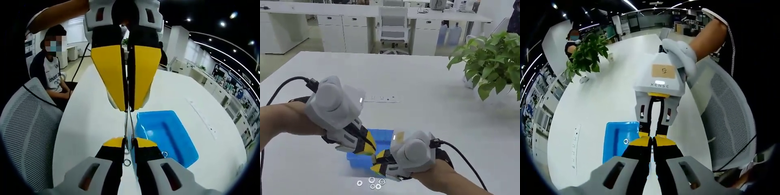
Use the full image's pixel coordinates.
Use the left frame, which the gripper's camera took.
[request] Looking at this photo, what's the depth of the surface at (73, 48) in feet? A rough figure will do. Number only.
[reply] 9
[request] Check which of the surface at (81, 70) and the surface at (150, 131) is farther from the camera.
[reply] surface at (81, 70)
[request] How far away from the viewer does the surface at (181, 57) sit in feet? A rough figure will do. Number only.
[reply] 12
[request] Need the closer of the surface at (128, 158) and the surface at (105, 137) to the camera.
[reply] surface at (128, 158)
